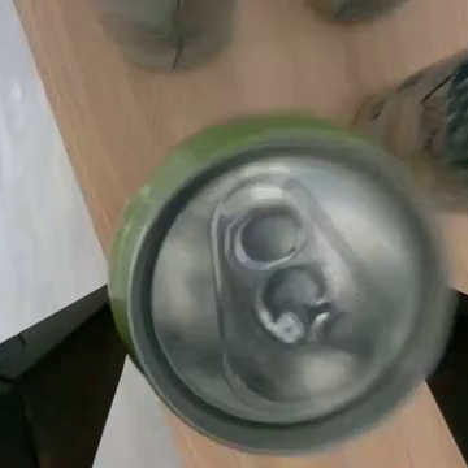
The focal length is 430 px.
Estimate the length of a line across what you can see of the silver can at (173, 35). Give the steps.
Physical span ≈ 5.1 cm
Opposite edges: (109, 35), (230, 35)
Span in pixels = 230 - 109 = 121 px
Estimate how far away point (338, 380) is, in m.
0.080
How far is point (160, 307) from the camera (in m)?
0.080
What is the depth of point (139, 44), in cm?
17.7
